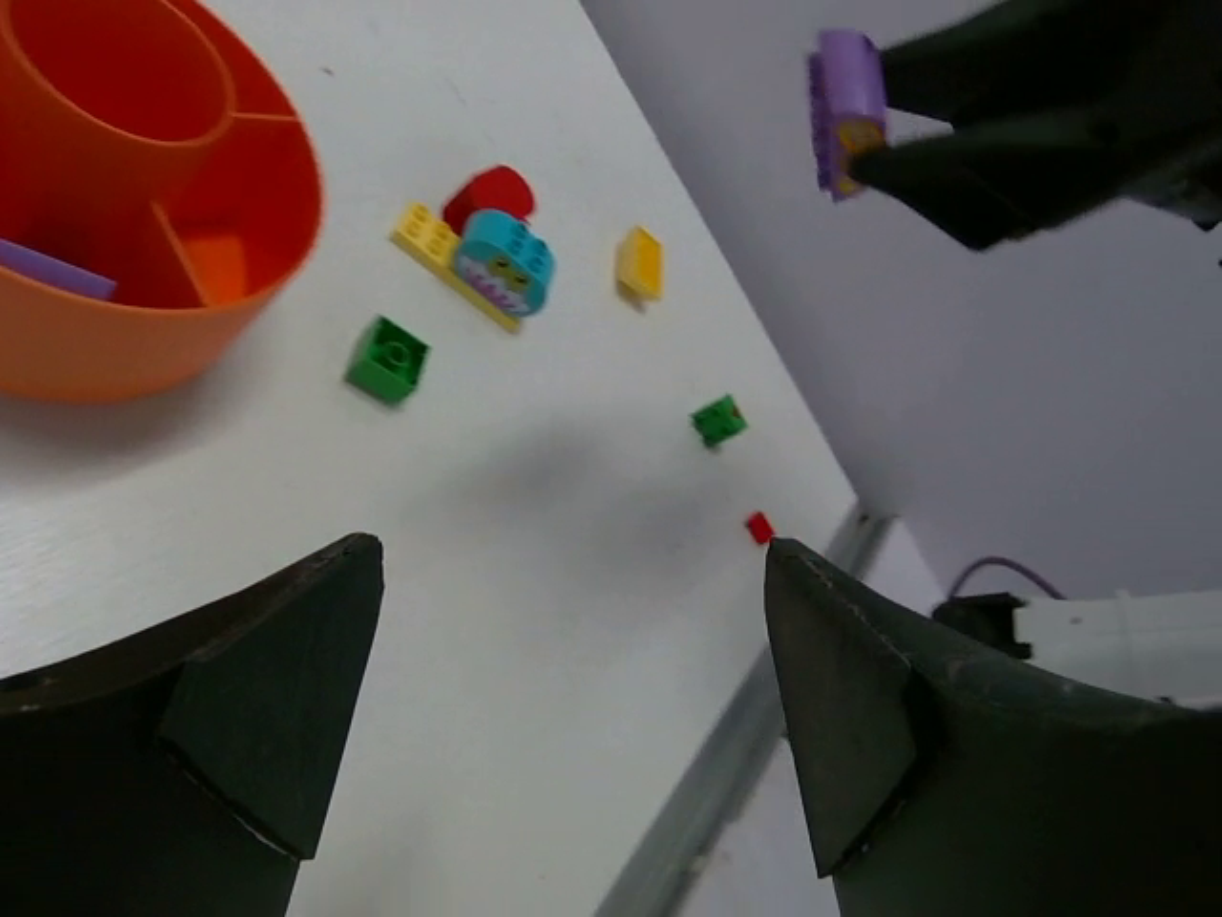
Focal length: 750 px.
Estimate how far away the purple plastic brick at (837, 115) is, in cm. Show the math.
Real size ≈ 2.4 cm
Endpoints: (812, 115), (884, 115)
Size in the image = 884 - 812 = 72 px
Distance from the camera = focal length * real size / size in the image = 750 * 2.4 / 72 = 25.0 cm
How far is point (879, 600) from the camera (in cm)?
10.5
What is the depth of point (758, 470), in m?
0.66
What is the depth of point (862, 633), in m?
0.09
